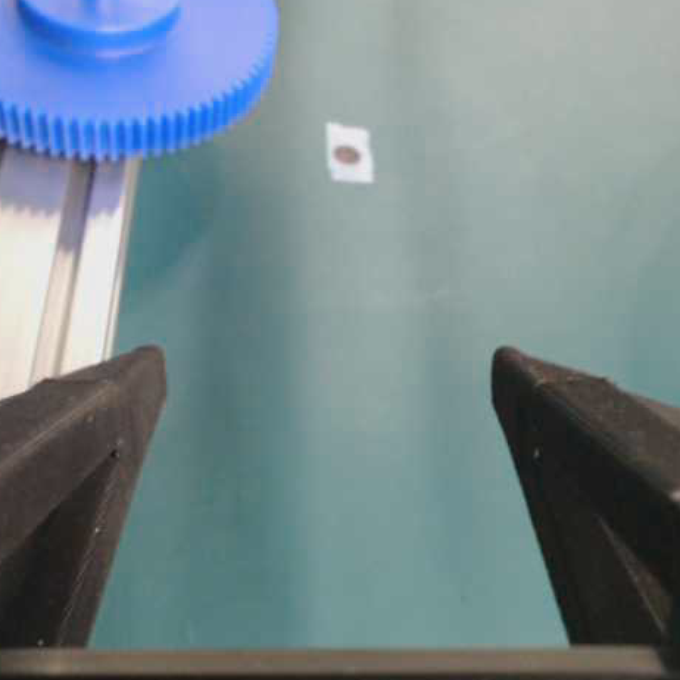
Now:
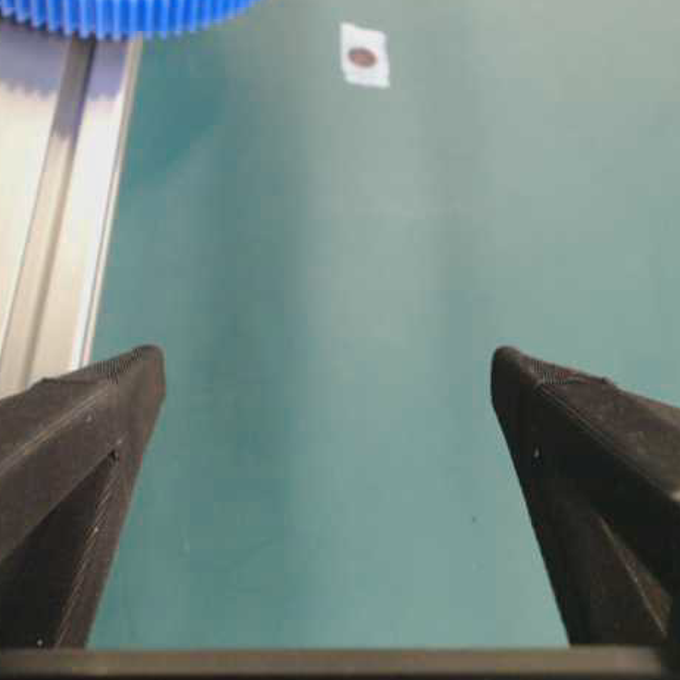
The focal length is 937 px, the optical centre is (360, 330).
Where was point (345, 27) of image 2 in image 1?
[330, 128]
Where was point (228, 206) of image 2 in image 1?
[224, 306]
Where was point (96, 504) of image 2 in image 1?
on the gripper
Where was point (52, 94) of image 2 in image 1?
[56, 213]
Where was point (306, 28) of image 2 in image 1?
[294, 132]
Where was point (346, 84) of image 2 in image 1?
[333, 182]
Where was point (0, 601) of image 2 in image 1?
on the gripper
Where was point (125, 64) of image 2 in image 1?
[124, 181]
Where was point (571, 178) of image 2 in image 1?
[550, 260]
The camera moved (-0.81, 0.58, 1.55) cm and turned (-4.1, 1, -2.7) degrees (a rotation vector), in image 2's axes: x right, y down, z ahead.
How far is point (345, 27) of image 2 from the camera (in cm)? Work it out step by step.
Match in image 1: (330, 128)
Lens distortion: small
With the camera's turn undone = (330, 128) rotated by (4.1, -1, 2.7) degrees = (324, 55)
Shift in y = 55 - 27 = 28 px
Pixels from centre = 55 - 330 = -275 px
Depth = (focal length * move down - pixels from centre * move ahead) / shift = (937 * 0.58 - (-275) * 1.55) / 28 = (543.46 - (-426.25)) / 28 = 969.71 / 28 = 34.6 cm
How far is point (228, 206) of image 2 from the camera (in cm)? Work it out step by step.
Match in image 1: (224, 306)
Lens distortion: small
With the camera's turn undone = (224, 306) rotated by (4.1, -1, 2.7) degrees = (209, 232)
Shift in y = 232 - 206 = 26 px
Pixels from centre = 232 - 330 = -98 px
Depth = (focal length * move down - pixels from centre * move ahead) / shift = (937 * 0.58 - (-98) * 1.55) / 26 = (543.46 - (-151.9)) / 26 = 695.36 / 26 = 26.7 cm
